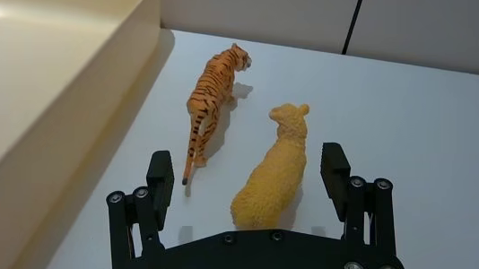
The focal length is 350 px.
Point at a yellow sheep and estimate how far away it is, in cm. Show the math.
Position in the image: (277, 164)
Edge pixels: (261, 161), (302, 179)
Apparent size = sqrt((302 - 261)^2 + (179 - 161)^2) = 45 px
Real size ≈ 2.7 cm
Distance from the camera = focal length * real size / apparent size = 350 * 2.7 / 45 = 21.0 cm
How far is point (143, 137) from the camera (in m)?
0.286
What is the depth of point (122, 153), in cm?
27.3
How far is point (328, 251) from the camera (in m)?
0.109
